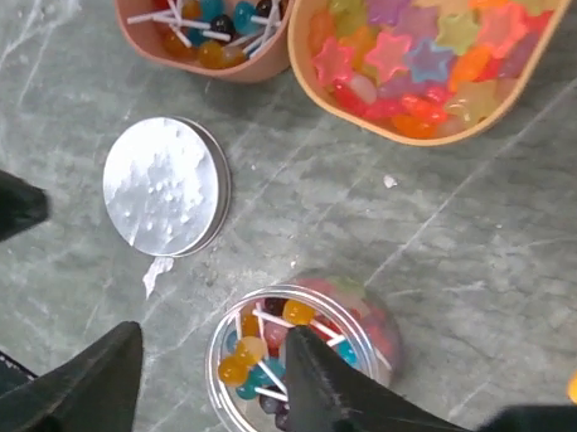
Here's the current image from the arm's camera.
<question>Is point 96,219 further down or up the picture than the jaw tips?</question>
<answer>Up</answer>
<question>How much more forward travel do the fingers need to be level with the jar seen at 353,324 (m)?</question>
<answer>Roughly 0.054 metres</answer>
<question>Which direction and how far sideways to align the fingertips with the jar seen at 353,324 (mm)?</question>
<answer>58 millimetres to the right</answer>
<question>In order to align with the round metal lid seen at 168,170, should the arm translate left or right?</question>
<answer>Left</answer>
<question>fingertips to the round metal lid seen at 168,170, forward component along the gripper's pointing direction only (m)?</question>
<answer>Roughly 0.167 metres</answer>
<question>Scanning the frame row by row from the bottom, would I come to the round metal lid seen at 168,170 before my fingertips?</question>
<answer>No</answer>
